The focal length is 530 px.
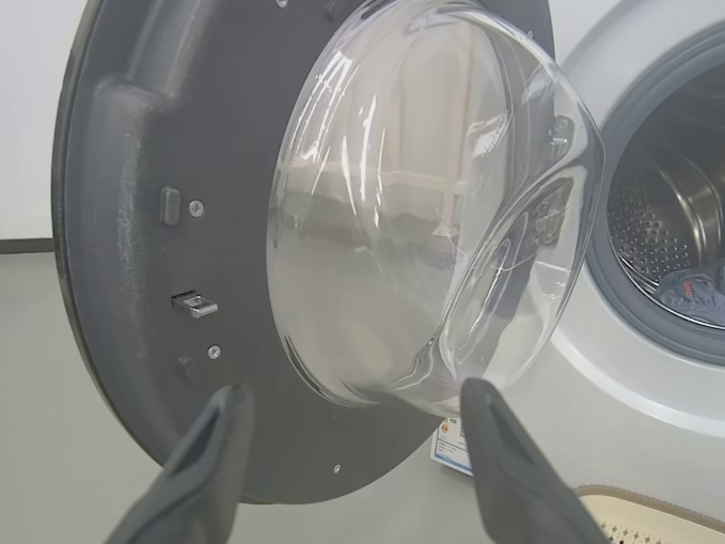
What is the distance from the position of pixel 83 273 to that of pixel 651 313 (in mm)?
546

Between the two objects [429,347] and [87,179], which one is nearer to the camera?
[87,179]

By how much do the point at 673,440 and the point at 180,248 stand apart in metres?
0.566

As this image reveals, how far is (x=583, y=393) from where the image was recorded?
0.592 meters

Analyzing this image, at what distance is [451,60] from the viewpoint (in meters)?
0.291

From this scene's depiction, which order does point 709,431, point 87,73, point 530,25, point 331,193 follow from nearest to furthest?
point 87,73, point 331,193, point 530,25, point 709,431

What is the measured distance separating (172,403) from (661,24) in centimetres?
50.1

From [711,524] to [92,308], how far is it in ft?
2.025

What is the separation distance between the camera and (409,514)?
0.679 metres

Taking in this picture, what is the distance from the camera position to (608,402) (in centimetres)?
57.9

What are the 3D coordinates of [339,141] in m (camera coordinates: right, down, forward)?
(-0.011, -0.064, 0.263)

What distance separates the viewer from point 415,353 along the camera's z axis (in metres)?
0.292

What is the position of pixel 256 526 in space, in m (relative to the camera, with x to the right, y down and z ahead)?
(-0.136, 0.332, 0.654)

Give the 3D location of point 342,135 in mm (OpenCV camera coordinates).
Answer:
(-10, -67, 263)

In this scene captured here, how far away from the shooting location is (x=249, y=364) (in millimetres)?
276

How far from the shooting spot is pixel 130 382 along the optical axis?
23.1cm

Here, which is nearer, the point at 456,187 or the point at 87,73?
the point at 87,73

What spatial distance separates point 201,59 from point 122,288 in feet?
0.325

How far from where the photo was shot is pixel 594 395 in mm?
585

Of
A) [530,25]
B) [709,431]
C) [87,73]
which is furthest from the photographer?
[709,431]

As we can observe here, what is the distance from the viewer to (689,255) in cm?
62.9

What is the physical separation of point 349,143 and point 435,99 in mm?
55

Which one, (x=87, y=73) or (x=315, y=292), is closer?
(x=87, y=73)
